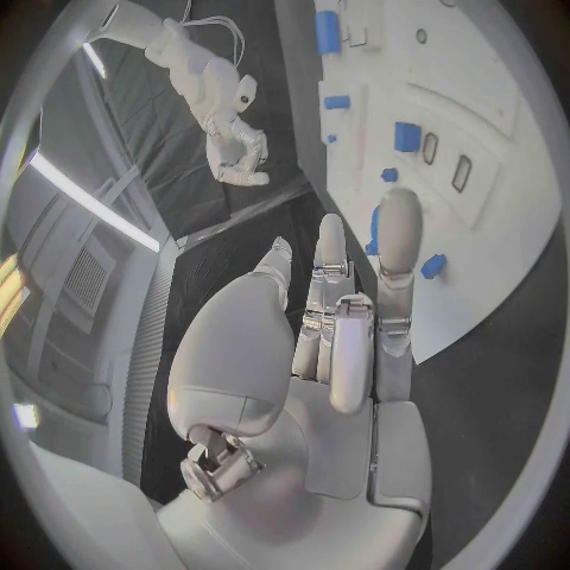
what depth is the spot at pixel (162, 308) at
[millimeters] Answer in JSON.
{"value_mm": 1100}
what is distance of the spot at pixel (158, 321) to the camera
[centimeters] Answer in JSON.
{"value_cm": 105.1}
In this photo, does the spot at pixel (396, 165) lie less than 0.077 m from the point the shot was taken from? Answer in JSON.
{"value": false}
